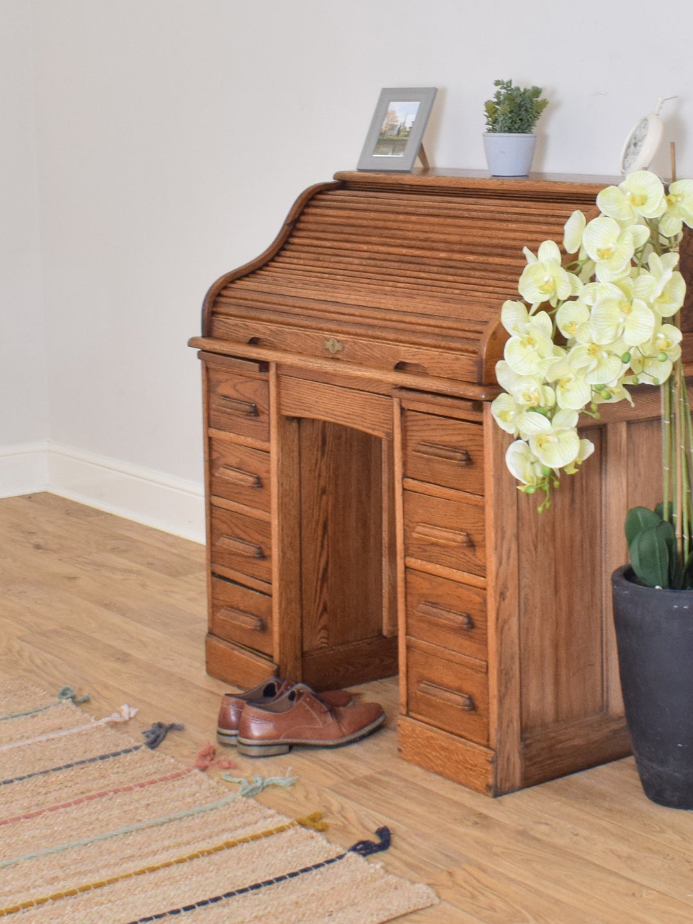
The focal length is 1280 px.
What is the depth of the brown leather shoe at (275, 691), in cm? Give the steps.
Opposite edges: (216, 738), (349, 692)
Real size parallel to the image plane ≈ 28.0 cm
Apparent size = √((349 − 216)² + (738 − 692)²) = 141 px
Distance from the camera = focal length × real size / apparent size = 1280 × 28.0 / 141 = 254.2 cm
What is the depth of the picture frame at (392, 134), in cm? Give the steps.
Opposite edges: (411, 87), (384, 171)
Real size parallel to the image plane ≈ 20.5 cm
Apparent size = √((411 − 384)² + (171 − 87)²) = 88 px
Distance from the camera = focal length × real size / apparent size = 1280 × 20.5 / 88 = 298.2 cm
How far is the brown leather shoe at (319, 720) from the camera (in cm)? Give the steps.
Opposite edges: (238, 734), (385, 712)
Real size parallel to the image plane ≈ 28.8 cm
Apparent size = √((385 − 238)² + (734 − 712)²) = 149 px
Distance from the camera = focal length × real size / apparent size = 1280 × 28.8 / 149 = 247.4 cm
